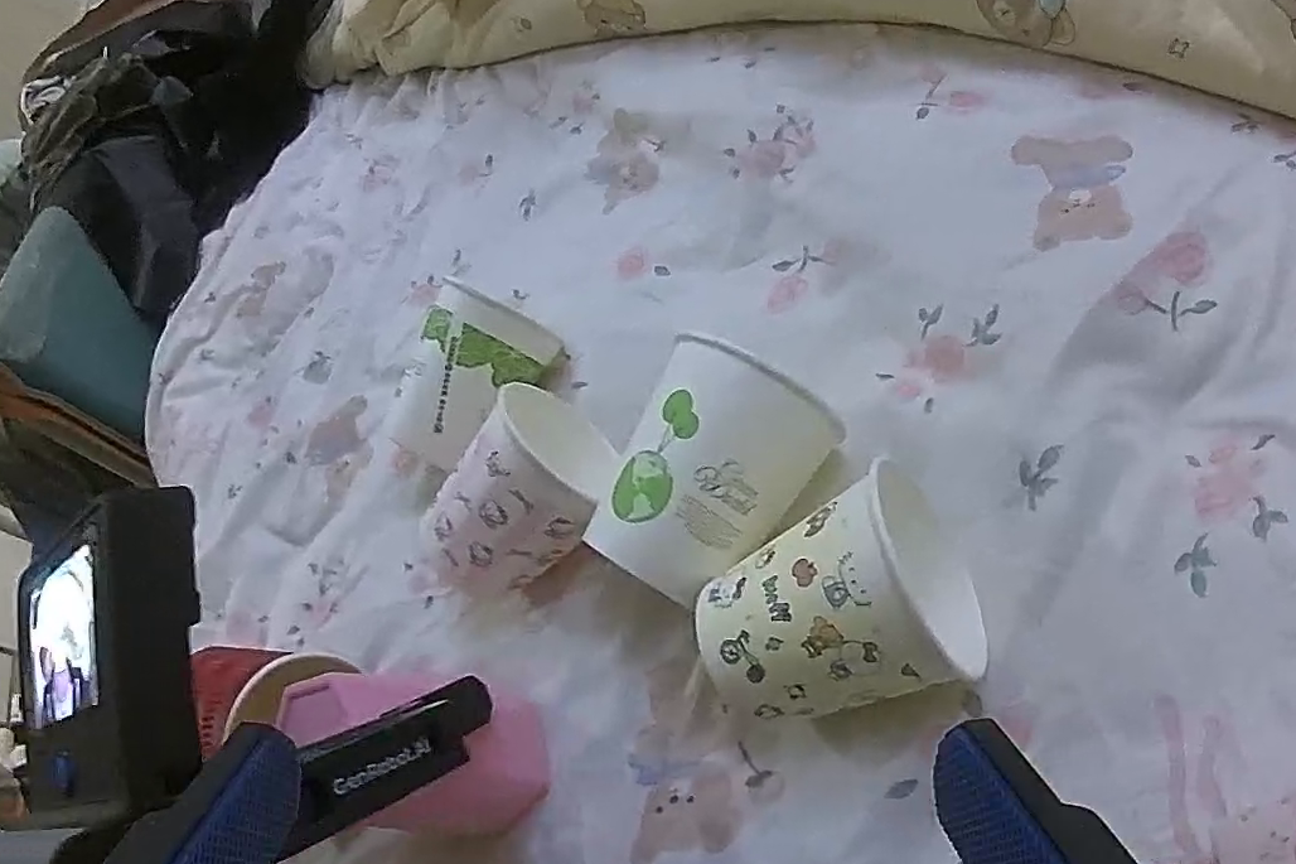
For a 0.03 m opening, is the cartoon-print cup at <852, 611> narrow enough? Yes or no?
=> no
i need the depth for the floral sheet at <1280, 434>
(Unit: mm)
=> About 177 mm.
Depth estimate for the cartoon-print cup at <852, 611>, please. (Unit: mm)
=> Looks like 195 mm.
